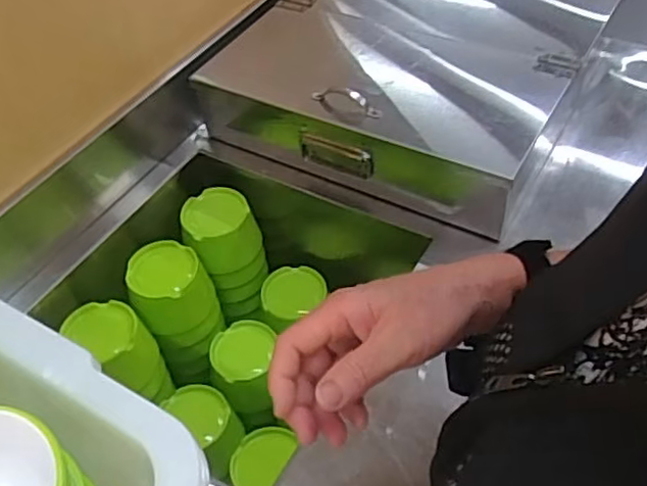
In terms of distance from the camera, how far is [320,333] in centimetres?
39.3

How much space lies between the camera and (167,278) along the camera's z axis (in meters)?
0.837

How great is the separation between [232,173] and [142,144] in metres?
0.154

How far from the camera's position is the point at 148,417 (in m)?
0.362

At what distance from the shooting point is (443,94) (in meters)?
1.637

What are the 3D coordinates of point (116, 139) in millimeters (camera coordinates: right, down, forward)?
(-293, -147, 936)

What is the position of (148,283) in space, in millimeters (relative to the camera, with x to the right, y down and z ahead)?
(-221, 51, 831)

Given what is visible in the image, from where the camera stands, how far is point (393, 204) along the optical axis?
0.810 m

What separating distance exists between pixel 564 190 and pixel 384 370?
506mm

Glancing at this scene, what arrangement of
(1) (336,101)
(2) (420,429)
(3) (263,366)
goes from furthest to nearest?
(3) (263,366), (1) (336,101), (2) (420,429)

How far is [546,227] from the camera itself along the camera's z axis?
0.763 meters

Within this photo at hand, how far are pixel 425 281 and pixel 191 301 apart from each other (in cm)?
48.6

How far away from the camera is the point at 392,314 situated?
0.385 m

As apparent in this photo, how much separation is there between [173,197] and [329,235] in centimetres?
22.1

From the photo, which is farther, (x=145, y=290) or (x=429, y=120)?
(x=429, y=120)

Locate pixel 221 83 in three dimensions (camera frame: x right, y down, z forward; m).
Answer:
(-0.130, -0.205, 0.847)

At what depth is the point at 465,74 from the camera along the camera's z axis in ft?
5.175

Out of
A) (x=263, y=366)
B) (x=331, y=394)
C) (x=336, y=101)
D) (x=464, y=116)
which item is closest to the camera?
(x=331, y=394)

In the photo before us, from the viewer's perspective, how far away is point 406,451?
1.963ft

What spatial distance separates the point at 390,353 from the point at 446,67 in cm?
130.2

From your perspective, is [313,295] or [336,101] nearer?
[336,101]

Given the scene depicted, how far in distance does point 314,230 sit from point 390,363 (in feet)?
1.856

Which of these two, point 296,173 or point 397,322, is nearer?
point 397,322
